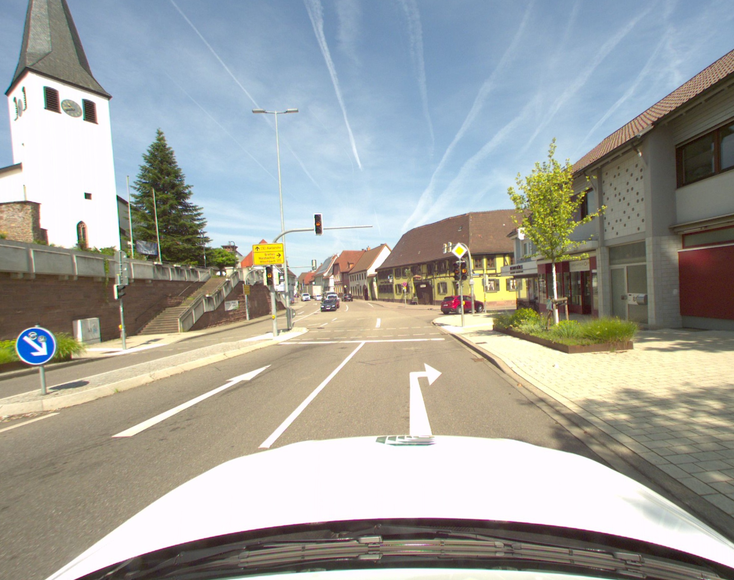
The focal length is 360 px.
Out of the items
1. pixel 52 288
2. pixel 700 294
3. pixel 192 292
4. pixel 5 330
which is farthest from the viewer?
pixel 192 292

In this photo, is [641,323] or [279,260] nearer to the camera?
[641,323]

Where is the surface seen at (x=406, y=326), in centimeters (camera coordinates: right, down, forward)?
(248, 214, 2137)

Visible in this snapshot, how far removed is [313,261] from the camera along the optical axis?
1512 inches

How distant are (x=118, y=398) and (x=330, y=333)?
39.8 feet

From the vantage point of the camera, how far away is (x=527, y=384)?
5.94m

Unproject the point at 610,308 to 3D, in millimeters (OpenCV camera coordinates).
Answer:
(9386, 706, 13031)

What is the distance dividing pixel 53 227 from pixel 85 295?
21.7 metres

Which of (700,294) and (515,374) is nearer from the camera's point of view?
(515,374)

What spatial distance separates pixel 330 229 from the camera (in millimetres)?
17988

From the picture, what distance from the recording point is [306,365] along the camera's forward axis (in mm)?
9144

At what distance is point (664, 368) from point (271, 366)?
27.1 feet

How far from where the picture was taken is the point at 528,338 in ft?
34.2

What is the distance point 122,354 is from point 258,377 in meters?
11.5

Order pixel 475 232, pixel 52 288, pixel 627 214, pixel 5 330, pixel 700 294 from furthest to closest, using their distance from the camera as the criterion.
pixel 475 232 → pixel 52 288 → pixel 5 330 → pixel 627 214 → pixel 700 294

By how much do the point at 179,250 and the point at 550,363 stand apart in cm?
3940

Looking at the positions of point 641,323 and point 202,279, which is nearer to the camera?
point 641,323

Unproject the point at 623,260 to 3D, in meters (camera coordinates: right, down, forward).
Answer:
(9.16, -1.02, 12.04)

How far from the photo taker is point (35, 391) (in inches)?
315

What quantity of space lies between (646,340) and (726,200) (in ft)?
14.0

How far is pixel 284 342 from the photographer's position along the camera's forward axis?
15232mm

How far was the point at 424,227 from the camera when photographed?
57.6m

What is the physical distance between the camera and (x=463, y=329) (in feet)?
54.6
